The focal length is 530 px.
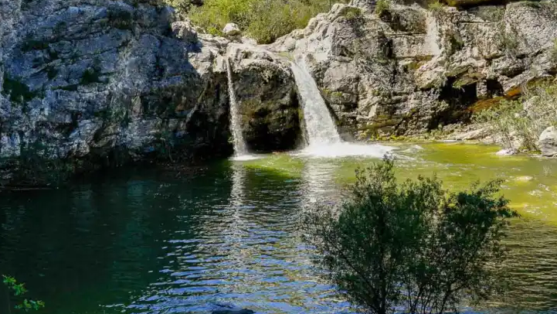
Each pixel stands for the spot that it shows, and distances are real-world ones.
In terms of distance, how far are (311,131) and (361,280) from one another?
1227 inches

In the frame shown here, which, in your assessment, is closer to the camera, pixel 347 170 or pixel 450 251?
pixel 450 251

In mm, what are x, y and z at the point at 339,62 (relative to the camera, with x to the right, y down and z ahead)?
(4955, -7682, 42992)

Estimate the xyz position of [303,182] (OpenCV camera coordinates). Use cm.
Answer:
(135, 136, 2821)

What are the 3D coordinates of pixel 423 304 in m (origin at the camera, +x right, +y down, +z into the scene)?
(2.98, 3.01, 11.00)

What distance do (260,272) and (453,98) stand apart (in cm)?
3376

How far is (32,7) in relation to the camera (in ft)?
109

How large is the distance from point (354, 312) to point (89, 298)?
700 centimetres

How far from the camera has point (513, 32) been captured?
141 feet

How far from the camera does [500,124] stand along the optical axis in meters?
38.0

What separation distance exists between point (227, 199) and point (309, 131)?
17059 millimetres

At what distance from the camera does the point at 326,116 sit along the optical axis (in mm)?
42493

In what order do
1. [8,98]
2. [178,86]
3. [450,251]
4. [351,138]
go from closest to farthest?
[450,251], [8,98], [178,86], [351,138]

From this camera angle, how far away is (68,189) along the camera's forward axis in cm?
2996

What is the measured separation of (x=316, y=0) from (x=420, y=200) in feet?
186

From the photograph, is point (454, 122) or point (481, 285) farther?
point (454, 122)

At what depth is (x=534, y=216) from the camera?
2000cm

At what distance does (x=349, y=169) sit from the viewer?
30.9 meters

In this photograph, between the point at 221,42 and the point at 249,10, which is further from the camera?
the point at 249,10

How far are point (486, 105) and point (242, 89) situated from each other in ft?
67.3

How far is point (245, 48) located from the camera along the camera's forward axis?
4107 centimetres

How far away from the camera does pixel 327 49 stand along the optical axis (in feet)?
142

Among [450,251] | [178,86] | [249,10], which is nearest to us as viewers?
[450,251]
